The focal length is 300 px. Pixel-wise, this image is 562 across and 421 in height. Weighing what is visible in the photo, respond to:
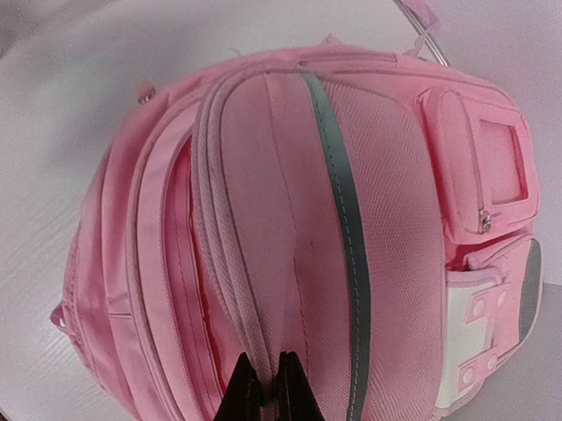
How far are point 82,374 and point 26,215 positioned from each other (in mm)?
156

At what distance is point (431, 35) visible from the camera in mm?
343

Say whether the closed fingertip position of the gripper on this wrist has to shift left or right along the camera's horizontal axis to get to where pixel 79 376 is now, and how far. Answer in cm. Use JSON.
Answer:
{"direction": "left", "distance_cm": 18.8}

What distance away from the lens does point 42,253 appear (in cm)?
21.3

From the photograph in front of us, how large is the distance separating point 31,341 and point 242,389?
0.271 m

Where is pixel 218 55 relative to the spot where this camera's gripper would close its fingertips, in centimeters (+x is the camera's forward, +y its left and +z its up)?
(16.6, 5.6, 20.0)

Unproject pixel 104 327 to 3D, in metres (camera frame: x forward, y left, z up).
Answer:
(0.167, 0.111, -0.076)

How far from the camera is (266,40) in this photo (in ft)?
0.897

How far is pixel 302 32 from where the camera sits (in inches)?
11.22

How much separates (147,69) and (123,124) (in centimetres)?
5.6

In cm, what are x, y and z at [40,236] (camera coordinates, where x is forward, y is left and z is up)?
(21.3, 20.8, -2.2)

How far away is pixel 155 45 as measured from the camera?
0.244 m

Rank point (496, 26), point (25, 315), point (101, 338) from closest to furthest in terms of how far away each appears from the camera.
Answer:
1. point (101, 338)
2. point (25, 315)
3. point (496, 26)

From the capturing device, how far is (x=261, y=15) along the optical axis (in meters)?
0.273

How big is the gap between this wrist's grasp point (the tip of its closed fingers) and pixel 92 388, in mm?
248

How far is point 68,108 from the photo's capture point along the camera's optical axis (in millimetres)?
221

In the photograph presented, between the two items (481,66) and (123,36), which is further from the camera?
(481,66)

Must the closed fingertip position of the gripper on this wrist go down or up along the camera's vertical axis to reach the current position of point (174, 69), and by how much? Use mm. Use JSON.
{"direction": "up", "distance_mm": 182}

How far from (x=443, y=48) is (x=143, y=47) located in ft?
1.291

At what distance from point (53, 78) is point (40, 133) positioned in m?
0.056

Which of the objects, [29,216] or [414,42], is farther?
[414,42]

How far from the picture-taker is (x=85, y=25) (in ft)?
0.731

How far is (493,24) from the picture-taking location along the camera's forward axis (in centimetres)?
27.8

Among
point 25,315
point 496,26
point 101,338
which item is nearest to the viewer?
point 101,338

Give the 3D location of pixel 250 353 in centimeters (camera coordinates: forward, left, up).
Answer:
(8.2, 0.7, -4.2)

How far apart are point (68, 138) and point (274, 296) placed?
24.3 centimetres

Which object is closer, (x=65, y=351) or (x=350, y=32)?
(x=65, y=351)
